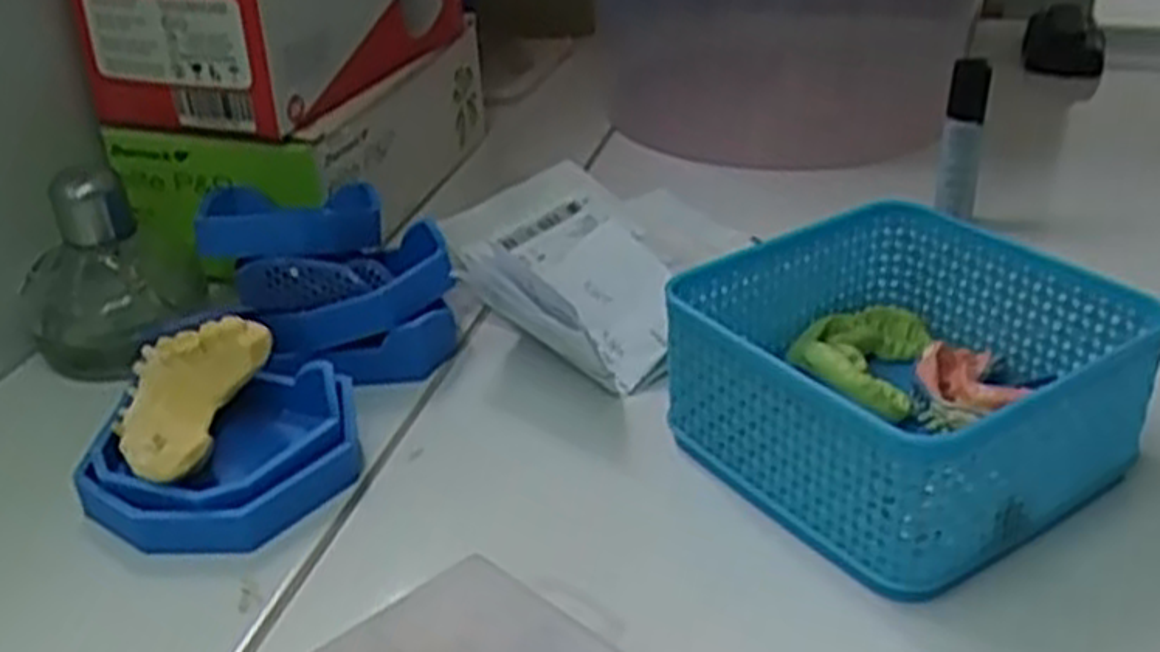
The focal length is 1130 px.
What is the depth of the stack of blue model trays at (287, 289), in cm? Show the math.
Edge pixels: (167, 322), (445, 360)
Physical size ≈ 12.2 cm
Size in pixels = sqrt((445 - 167)^2 + (360 - 322)^2) = 281 px
Depth = focal length * physical size / size in pixels = 1130 * 12.2 / 281 = 49.1 cm
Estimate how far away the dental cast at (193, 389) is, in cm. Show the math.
Edge pixels: (237, 316), (136, 476)
Physical size ≈ 6.9 cm
Size in pixels = sqrt((237 - 136)^2 + (476 - 316)^2) = 189 px
Depth = focal length * physical size / size in pixels = 1130 * 6.9 / 189 = 41.3 cm
